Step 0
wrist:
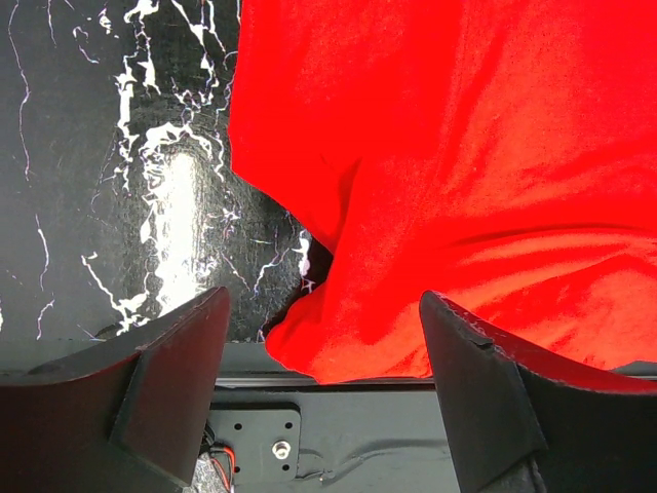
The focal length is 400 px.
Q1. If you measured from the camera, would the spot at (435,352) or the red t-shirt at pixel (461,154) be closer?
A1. the spot at (435,352)

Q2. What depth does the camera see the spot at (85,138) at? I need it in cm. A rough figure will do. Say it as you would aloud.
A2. twenty-six centimetres

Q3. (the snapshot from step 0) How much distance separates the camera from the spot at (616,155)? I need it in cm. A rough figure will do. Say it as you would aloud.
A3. thirty-three centimetres

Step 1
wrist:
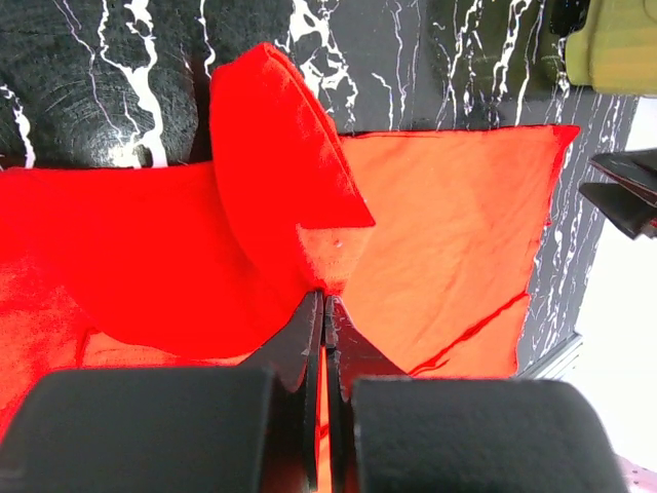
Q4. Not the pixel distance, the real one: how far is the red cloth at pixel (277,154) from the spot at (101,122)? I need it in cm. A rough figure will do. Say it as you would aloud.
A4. nine centimetres

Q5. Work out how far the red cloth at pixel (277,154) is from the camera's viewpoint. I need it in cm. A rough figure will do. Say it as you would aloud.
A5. seventeen centimetres

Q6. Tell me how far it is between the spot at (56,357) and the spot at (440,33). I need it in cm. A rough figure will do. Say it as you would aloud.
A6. thirty-three centimetres

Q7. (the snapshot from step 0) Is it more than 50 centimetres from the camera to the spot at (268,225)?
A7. no

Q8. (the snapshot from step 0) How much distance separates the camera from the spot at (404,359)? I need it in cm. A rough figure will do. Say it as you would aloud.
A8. thirty-two centimetres

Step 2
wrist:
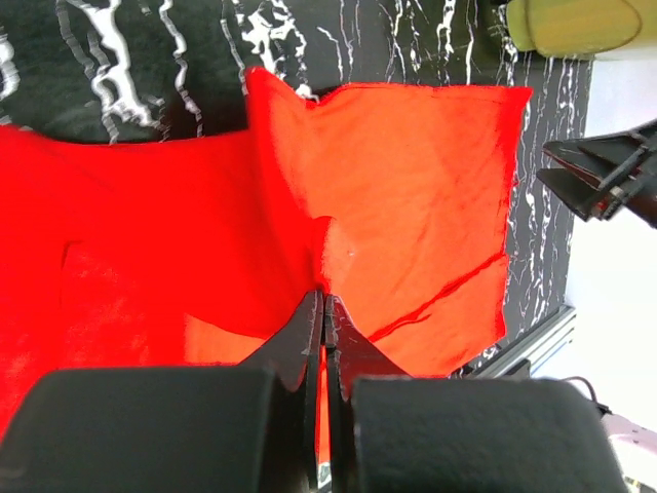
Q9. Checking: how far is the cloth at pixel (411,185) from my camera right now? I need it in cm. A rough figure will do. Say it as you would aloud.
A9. forty-one centimetres

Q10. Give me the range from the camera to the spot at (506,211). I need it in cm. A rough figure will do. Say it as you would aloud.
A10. fifty-four centimetres

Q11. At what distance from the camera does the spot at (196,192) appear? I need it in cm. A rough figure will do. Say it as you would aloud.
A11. twenty-five centimetres

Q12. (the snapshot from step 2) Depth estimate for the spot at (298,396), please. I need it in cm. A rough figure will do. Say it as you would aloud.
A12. four centimetres

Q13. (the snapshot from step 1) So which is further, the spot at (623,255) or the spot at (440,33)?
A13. the spot at (623,255)

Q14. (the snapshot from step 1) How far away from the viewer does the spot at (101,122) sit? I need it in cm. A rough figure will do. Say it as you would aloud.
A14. eighteen centimetres

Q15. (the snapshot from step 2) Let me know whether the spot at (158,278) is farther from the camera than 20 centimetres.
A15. yes

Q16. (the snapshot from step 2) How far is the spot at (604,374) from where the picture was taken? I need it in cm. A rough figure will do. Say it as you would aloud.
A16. eighty-one centimetres

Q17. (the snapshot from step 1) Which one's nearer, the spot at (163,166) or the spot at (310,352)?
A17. the spot at (310,352)

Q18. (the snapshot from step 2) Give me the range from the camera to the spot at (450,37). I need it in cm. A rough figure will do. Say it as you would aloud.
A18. forty centimetres

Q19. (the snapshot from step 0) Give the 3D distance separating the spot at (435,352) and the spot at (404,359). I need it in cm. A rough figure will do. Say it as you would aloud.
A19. nineteen centimetres

